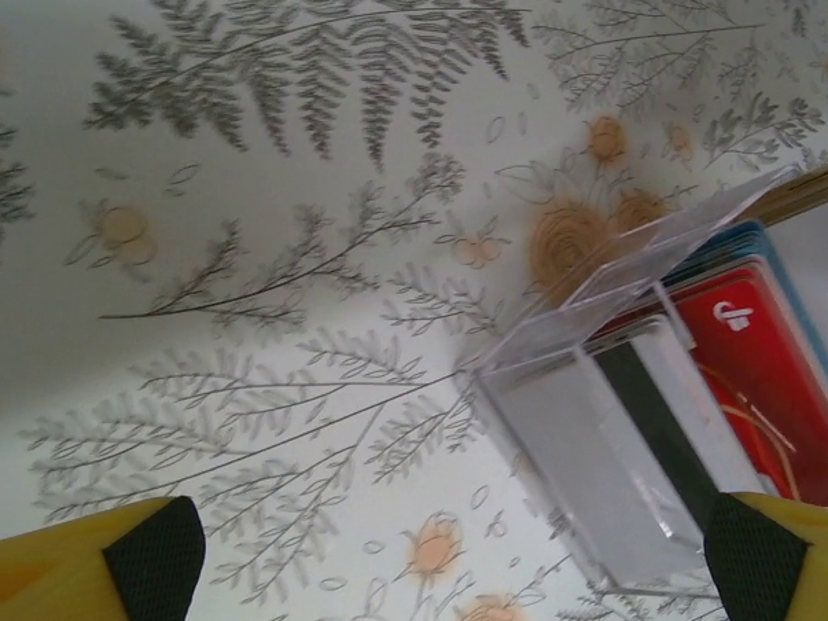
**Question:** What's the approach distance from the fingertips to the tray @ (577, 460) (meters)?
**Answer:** 0.068 m along the approach axis.

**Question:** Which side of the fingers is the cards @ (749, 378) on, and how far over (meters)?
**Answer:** From here, 0.093 m to the right.

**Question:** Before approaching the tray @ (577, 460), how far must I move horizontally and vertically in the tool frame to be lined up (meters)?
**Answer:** You'd move 0.041 m to the right and 0.044 m down.

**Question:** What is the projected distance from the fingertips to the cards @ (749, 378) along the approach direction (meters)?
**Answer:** Around 0.072 m forward.

